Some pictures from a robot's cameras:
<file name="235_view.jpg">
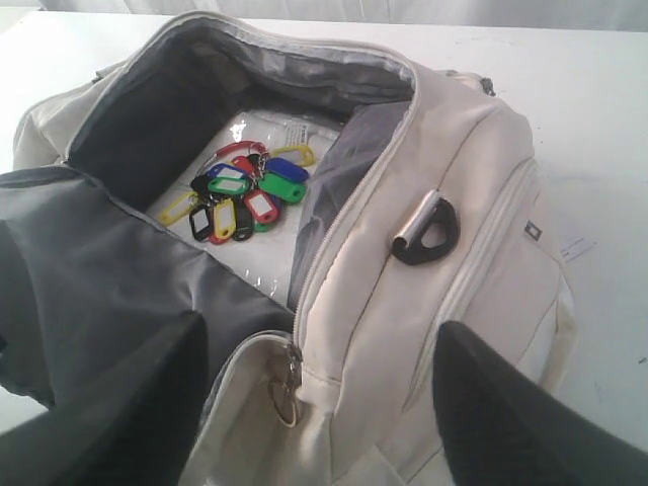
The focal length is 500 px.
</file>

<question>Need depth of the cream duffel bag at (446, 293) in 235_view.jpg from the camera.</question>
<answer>About 0.275 meters.</answer>
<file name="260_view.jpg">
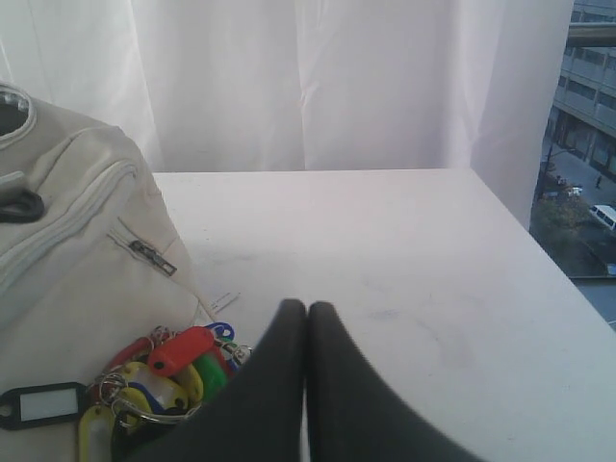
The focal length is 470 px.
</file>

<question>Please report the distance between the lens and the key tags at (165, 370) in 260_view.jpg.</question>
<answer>The key tags at (165, 370) in 260_view.jpg sits about 0.321 meters away.</answer>
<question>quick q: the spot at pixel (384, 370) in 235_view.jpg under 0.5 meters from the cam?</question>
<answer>Yes.</answer>
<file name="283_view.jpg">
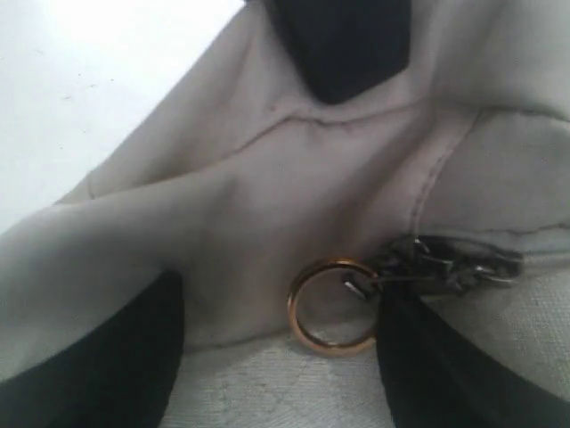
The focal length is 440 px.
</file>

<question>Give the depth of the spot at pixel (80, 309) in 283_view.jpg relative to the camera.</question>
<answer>Around 0.111 meters.</answer>
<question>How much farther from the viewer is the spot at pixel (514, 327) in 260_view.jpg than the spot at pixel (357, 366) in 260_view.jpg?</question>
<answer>Close to 0.322 meters.</answer>
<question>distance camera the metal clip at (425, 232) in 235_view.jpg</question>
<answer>0.293 meters, roughly.</answer>
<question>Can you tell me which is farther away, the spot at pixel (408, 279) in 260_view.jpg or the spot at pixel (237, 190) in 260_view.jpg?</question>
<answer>The spot at pixel (237, 190) in 260_view.jpg is deeper.</answer>
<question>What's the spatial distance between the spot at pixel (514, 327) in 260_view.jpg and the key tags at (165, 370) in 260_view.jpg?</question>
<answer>My estimate is 0.286 meters.</answer>
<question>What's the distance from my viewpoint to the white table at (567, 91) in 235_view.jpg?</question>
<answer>About 0.566 meters from the camera.</answer>
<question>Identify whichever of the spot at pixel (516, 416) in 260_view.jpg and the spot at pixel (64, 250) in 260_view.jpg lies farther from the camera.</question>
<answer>The more distant is the spot at pixel (516, 416) in 260_view.jpg.</answer>
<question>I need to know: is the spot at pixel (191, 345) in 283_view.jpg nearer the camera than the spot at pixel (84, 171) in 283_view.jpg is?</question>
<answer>Yes.</answer>
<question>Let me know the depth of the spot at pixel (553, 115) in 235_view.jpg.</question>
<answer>0.549 meters from the camera.</answer>
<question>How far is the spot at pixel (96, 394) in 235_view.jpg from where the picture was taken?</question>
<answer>0.080 meters, roughly.</answer>
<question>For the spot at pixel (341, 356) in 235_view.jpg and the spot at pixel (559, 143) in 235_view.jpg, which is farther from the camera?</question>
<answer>That would be the spot at pixel (559, 143) in 235_view.jpg.</answer>
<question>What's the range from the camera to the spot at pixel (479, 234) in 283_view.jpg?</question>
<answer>0.112 meters from the camera.</answer>
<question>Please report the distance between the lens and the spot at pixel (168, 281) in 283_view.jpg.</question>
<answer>Estimated at 0.108 meters.</answer>
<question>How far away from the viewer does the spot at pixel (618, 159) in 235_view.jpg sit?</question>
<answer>0.491 meters.</answer>
